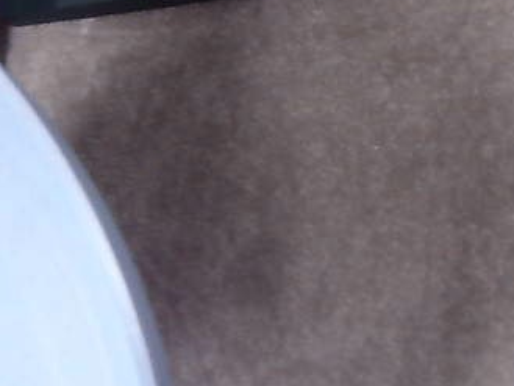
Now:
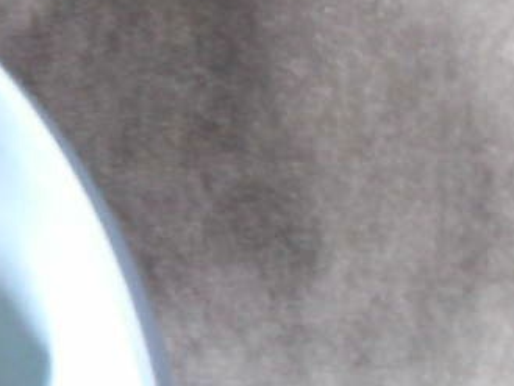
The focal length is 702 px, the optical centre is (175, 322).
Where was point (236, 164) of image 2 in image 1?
[258, 223]
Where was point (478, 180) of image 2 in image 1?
[458, 249]
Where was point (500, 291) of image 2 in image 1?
[472, 339]
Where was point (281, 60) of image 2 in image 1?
[303, 143]
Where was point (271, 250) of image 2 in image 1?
[282, 296]
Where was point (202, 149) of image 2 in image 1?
[229, 208]
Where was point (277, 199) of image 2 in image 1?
[291, 253]
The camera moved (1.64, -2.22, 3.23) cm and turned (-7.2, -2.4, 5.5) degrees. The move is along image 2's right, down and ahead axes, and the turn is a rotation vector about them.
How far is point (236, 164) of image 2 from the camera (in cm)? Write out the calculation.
In image 1: (258, 223)
Lens distortion: small
With the camera's turn undone = (258, 223) rotated by (7.2, 2.4, -5.5) degrees = (276, 121)
Shift in y = 121 - 164 = -43 px
Pixels from centre = 121 - 322 = -201 px
Depth = (focal length × move down - pixels from centre × move ahead) / shift = (702 × (-2.22) - (-201) × 3.23) / (-43) = (-1558.44 - (-649.23)) / (-43) = -909.21 / (-43) = 21.1 cm
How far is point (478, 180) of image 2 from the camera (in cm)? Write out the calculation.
In image 1: (458, 249)
Lens distortion: small
With the camera's turn undone = (458, 249) rotated by (7.2, 2.4, -5.5) degrees = (487, 126)
Shift in y = 126 - 180 = -54 px
Pixels from centre = 126 - 322 = -196 px
Depth = (focal length × move down - pixels from centre × move ahead) / shift = (702 × (-2.22) - (-196) × 3.23) / (-54) = (-1558.44 - (-633.08)) / (-54) = -925.36 / (-54) = 17.1 cm
